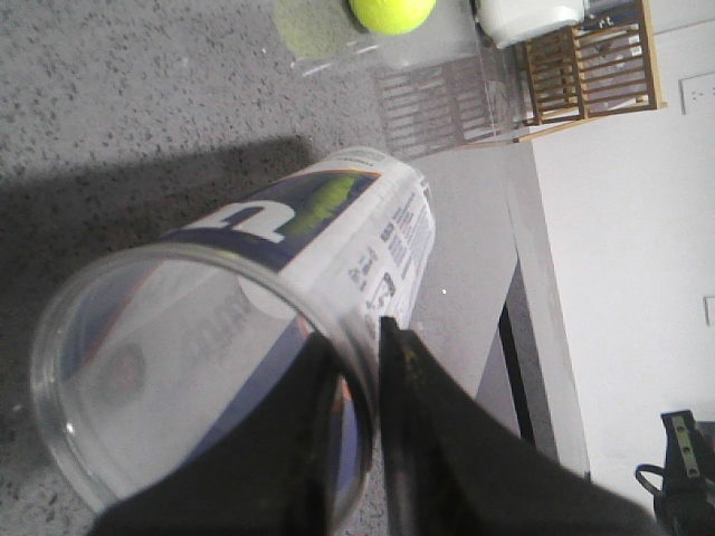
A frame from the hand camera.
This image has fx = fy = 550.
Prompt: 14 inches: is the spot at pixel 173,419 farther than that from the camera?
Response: no

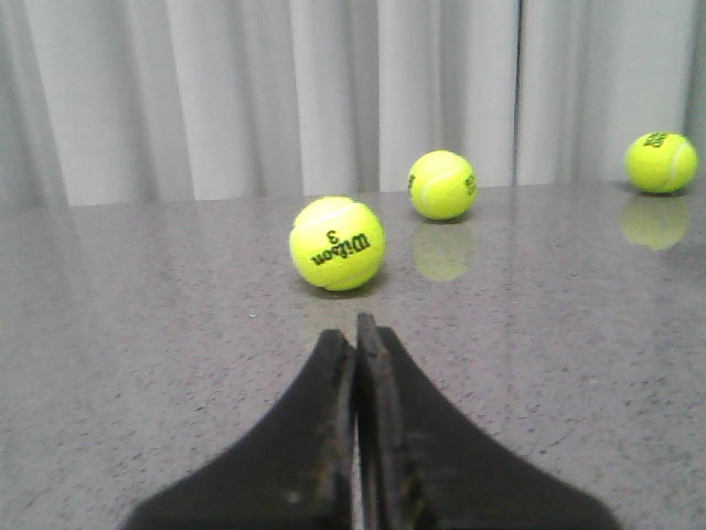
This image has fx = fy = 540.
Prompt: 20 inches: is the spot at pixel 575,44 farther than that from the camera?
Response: yes

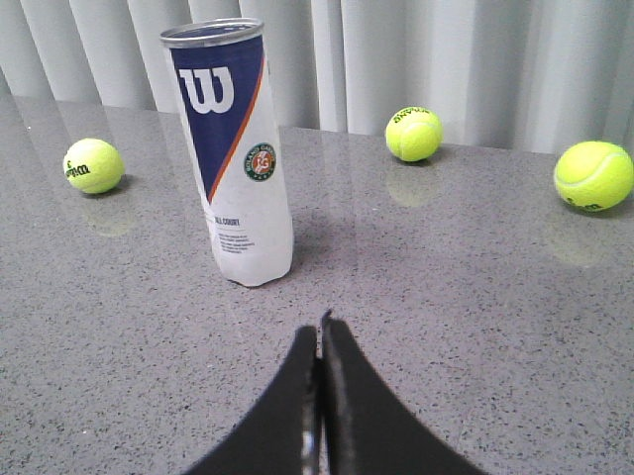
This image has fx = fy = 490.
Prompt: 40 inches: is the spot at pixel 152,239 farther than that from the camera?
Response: no

